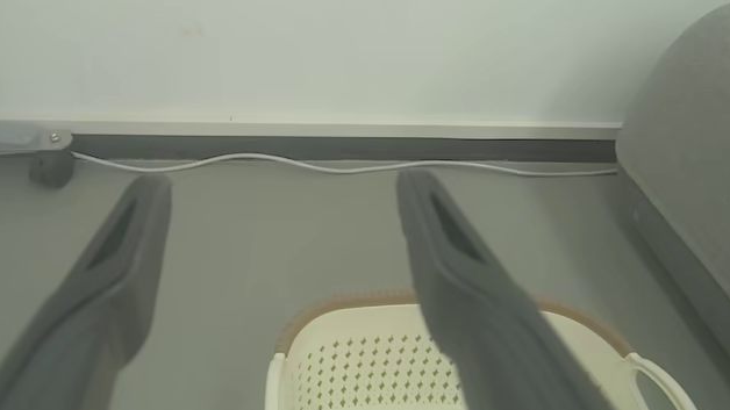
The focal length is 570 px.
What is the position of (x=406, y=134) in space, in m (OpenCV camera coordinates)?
(0.065, -0.112, 0.893)

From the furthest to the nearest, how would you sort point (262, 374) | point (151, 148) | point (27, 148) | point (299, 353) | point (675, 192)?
point (151, 148) > point (27, 148) > point (675, 192) > point (262, 374) > point (299, 353)

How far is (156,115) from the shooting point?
822 mm

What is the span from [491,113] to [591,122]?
17.1 centimetres

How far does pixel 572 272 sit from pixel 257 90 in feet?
1.636

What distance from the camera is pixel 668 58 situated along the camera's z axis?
70.9cm

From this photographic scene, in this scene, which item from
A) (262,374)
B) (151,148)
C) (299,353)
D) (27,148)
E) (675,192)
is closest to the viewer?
(299,353)

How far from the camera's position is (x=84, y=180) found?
0.806 meters

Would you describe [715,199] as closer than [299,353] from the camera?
No

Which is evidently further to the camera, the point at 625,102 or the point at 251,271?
the point at 625,102

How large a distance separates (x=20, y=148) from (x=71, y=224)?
14.2 cm

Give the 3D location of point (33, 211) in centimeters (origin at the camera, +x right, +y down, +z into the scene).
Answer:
(-46.1, 1.2, 74.8)

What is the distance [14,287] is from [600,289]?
0.733 m

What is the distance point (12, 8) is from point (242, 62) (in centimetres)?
31.3

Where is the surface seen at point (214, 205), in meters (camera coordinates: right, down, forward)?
(-0.213, 0.000, 0.801)

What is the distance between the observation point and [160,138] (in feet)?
2.743

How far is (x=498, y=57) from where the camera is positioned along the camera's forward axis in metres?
0.834

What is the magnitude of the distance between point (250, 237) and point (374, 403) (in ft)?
0.935

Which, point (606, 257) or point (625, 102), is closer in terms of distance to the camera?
point (606, 257)

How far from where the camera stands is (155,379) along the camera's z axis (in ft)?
1.957

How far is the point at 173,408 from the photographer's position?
1.893ft

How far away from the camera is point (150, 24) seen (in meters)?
0.718

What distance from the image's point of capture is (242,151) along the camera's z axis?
871 millimetres
